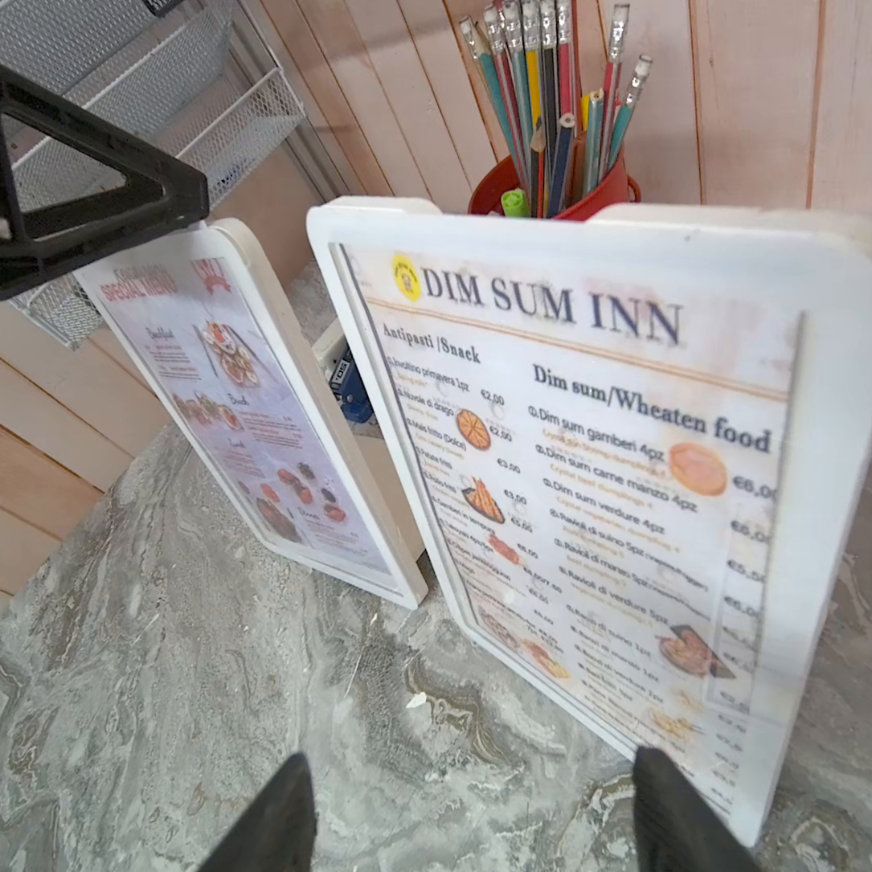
range to the lilac SPECIAL MENU @ <238, 416> from gripper tips (centimeters): 25.9
